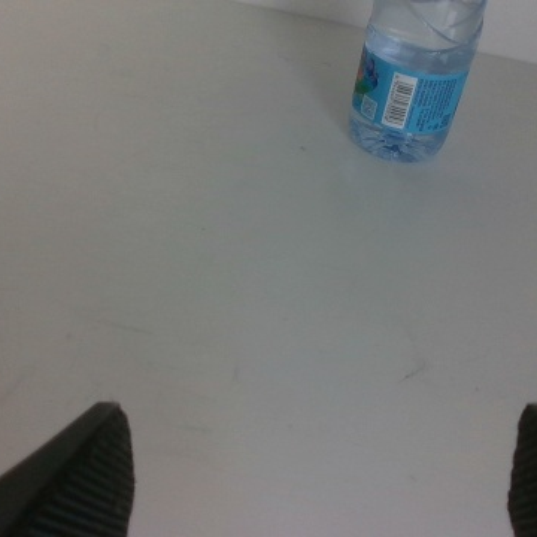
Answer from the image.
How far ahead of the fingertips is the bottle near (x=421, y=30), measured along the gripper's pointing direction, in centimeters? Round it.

30

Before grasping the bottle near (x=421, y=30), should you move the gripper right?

yes

